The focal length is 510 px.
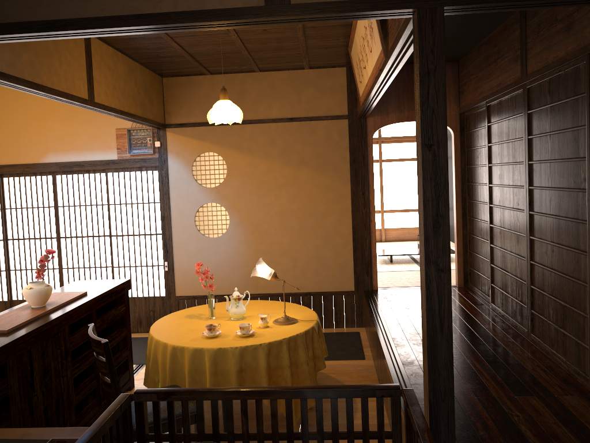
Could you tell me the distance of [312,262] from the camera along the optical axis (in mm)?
6016

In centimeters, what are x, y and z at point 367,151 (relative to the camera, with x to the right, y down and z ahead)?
(84, -64, 590)

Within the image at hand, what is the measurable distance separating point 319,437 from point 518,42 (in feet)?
11.0

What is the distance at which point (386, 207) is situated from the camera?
14.3 m

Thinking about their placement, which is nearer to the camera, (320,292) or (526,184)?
(526,184)

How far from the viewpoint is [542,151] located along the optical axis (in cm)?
369

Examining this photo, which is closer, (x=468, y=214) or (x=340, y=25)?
(x=340, y=25)

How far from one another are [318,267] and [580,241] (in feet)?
10.6

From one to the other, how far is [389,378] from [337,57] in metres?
3.35

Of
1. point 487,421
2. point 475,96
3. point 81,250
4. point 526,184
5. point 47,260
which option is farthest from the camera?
point 81,250

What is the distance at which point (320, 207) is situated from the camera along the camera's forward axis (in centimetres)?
597

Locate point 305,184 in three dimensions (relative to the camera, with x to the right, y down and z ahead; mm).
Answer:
(125, -255, 5966)

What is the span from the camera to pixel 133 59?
510 centimetres

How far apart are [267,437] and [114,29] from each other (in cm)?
180

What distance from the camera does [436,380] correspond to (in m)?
2.09

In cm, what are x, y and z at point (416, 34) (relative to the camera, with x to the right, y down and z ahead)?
(49, -69, 204)

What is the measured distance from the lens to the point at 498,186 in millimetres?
4612

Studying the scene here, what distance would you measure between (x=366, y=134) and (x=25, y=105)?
4.08 metres

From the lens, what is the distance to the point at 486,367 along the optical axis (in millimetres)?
3507

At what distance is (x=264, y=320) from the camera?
150 inches

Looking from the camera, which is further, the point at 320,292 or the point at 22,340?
the point at 320,292

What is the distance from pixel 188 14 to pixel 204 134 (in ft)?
13.1

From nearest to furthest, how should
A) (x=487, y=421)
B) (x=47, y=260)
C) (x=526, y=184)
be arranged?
(x=487, y=421), (x=47, y=260), (x=526, y=184)
